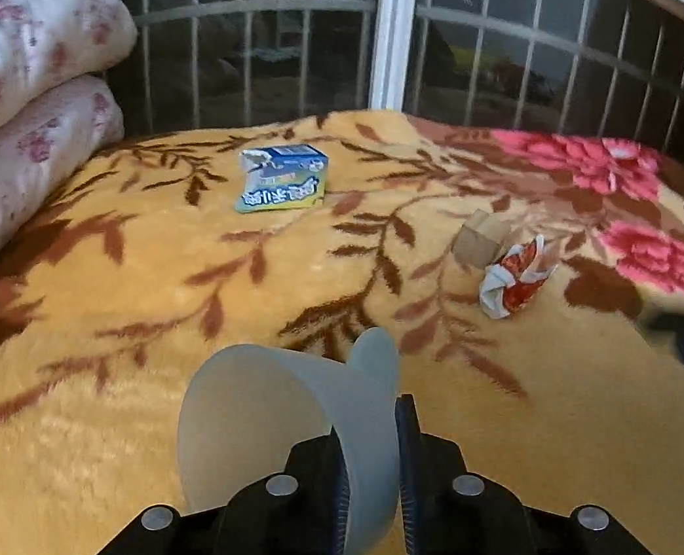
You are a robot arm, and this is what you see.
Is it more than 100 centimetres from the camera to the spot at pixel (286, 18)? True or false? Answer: false
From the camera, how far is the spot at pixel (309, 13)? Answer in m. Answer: 0.631 metres
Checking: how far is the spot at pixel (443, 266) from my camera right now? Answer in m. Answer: 0.324 metres
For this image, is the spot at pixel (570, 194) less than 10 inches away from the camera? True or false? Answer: false
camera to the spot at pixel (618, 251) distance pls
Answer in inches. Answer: 14.8 inches
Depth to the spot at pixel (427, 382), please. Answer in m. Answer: 0.214 metres
